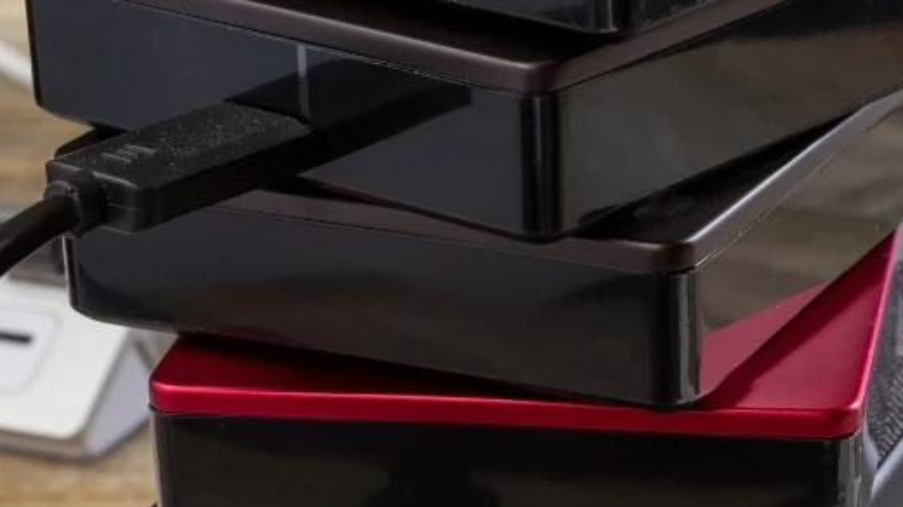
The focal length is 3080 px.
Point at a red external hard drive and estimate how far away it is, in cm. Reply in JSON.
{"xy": [535, 450], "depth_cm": 33.4}
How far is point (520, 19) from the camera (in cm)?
31.1
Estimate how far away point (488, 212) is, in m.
0.312
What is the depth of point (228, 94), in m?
0.327
